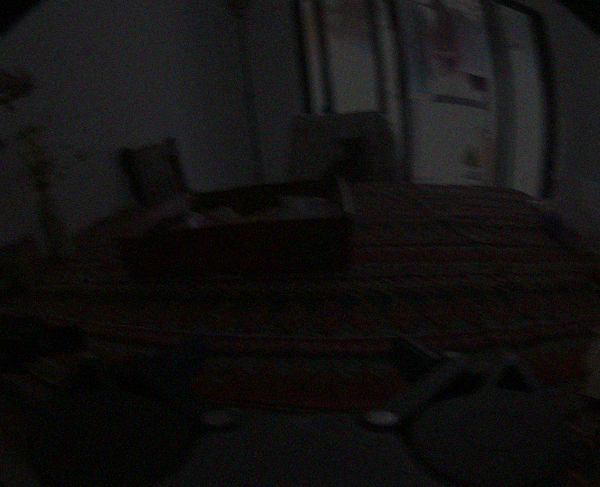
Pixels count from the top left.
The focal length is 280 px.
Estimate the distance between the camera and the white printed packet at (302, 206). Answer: 352 mm
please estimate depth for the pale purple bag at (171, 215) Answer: 345 mm
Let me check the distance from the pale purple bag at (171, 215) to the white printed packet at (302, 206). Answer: 178 mm
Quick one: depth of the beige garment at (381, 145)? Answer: 1116 mm
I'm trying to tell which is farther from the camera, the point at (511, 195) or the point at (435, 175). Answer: the point at (435, 175)
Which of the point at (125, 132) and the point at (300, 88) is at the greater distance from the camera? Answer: the point at (300, 88)
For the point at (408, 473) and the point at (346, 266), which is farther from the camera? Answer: the point at (346, 266)
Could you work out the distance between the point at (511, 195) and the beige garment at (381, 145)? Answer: 663 mm
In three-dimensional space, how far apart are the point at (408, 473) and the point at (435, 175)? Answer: 3929 mm
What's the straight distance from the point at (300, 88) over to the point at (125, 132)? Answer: 1370 mm
